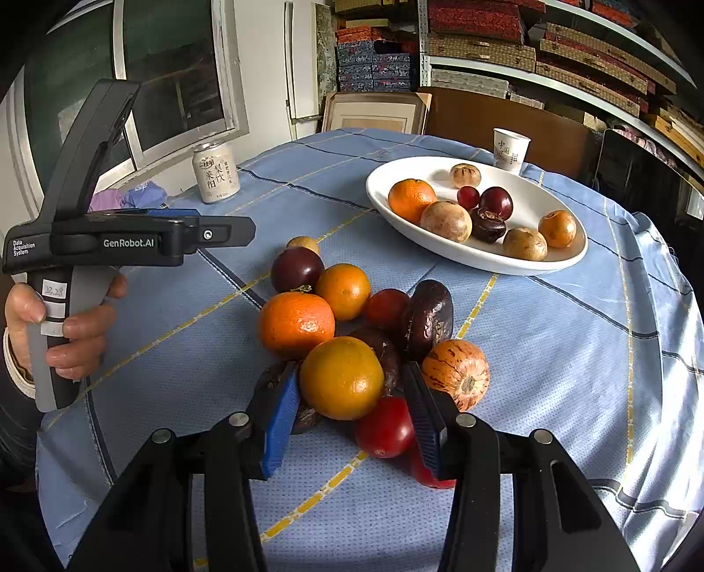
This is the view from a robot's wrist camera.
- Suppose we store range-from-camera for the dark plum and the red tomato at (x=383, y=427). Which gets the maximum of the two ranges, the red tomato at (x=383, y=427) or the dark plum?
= the dark plum
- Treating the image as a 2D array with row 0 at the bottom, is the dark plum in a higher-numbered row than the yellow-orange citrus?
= yes
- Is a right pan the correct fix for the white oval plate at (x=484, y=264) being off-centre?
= yes
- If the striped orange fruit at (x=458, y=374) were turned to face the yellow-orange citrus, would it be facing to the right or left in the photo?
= left
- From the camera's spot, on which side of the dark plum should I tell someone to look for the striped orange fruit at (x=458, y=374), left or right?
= right
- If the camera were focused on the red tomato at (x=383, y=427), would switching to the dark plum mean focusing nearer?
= no
